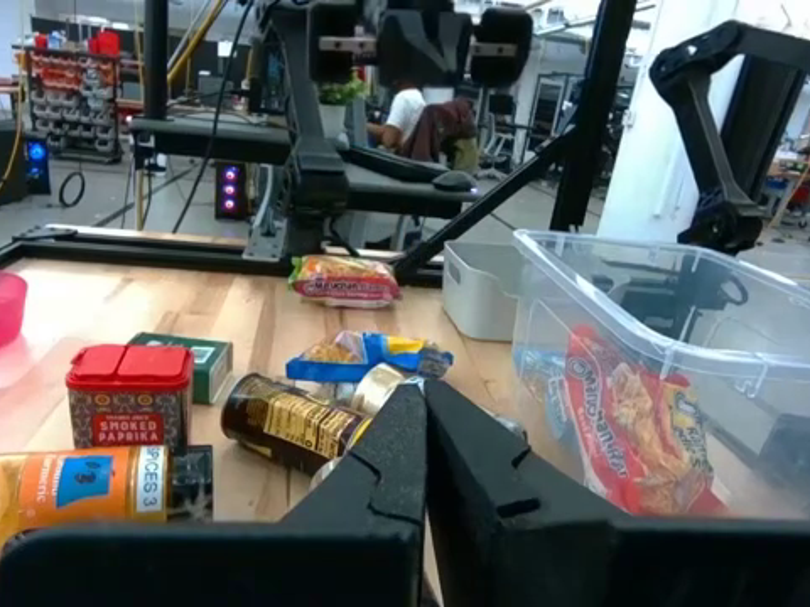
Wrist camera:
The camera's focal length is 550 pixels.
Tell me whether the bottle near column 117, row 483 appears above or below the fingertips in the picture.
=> Below.
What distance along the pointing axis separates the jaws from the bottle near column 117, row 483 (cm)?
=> Approx. 13.3 cm.
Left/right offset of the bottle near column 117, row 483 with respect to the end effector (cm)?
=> 13.8 cm left.
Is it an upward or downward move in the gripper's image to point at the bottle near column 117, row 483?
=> Down.
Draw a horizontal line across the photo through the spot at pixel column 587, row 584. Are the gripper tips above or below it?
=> Above.
